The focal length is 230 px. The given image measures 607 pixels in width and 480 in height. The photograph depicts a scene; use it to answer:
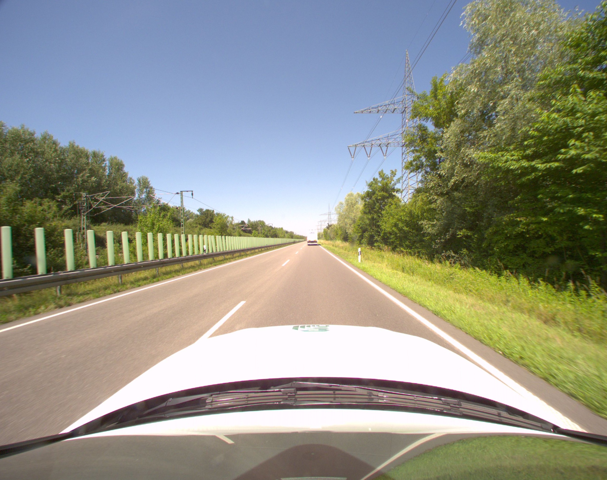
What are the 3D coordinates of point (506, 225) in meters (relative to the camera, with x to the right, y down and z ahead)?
(7.49, -0.50, 8.55)

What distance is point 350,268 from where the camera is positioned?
37.9 feet

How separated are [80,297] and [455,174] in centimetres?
1367

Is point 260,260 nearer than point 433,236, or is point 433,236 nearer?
point 433,236

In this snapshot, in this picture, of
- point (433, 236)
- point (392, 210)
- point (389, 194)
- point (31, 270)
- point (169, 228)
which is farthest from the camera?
point (389, 194)

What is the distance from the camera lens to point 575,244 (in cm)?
694

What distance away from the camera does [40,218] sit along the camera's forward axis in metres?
9.11

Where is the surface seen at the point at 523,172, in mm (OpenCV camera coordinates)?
(6871, -2091, 7240)

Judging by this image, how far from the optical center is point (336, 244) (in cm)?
4256

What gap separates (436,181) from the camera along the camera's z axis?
35.7 ft

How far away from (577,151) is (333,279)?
7189 millimetres

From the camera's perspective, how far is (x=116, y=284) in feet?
26.0

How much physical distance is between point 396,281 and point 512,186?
5.61 meters

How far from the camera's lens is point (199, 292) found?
6.92 m

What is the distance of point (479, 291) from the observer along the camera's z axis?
236 inches

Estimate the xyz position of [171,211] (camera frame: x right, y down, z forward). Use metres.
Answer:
(-39.26, -7.58, 65.54)

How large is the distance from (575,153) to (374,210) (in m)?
20.4

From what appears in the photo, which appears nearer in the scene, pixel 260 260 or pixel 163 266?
pixel 163 266

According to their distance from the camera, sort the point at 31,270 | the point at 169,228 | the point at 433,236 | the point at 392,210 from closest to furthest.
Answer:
the point at 31,270 → the point at 433,236 → the point at 169,228 → the point at 392,210

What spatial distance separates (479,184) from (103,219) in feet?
191

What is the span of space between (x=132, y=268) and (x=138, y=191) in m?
64.1

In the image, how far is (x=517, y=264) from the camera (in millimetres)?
9685

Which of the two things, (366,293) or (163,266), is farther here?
(163,266)
